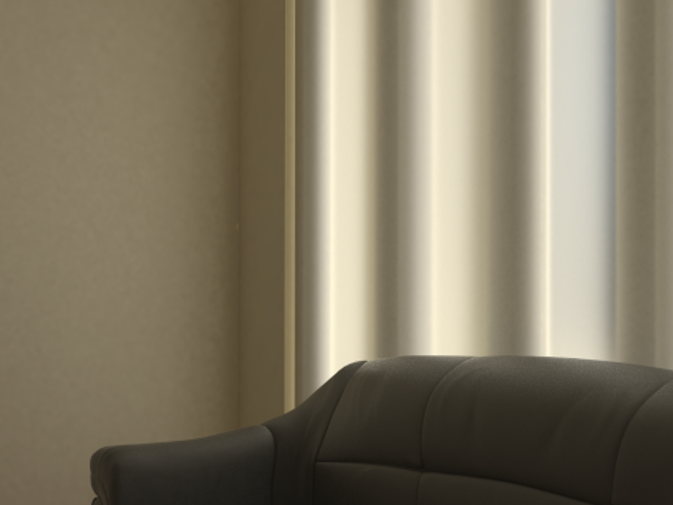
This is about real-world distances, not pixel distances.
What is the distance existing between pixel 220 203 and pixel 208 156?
0.19 m

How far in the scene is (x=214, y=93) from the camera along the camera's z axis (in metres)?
5.00

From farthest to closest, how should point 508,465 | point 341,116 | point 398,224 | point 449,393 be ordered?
point 341,116 → point 398,224 → point 449,393 → point 508,465

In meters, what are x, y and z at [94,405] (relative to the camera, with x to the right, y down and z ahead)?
(-0.90, 0.57, 4.69)

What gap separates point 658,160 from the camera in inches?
127

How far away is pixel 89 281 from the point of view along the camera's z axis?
4687 mm

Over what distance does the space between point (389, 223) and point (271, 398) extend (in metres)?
1.01

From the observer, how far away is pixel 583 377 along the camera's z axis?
301 centimetres

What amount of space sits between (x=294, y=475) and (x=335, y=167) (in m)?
1.18

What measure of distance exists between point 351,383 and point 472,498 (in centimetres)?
75

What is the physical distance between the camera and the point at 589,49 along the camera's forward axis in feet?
11.3

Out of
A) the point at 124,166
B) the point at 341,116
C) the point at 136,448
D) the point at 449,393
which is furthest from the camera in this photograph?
the point at 124,166

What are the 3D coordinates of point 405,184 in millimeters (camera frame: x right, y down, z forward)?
(225, -220, 4109)

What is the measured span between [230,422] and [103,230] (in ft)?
3.04

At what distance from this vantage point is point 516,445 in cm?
304

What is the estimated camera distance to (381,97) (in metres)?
4.23

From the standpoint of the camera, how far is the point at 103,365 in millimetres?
4714

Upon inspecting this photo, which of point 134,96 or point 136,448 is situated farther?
point 134,96

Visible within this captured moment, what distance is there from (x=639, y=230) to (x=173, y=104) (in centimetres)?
221

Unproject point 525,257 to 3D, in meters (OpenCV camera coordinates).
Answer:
(0.54, 0.01, 3.64)

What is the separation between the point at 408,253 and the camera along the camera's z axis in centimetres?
410

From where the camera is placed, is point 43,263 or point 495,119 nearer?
point 495,119

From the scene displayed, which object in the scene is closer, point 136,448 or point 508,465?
point 508,465
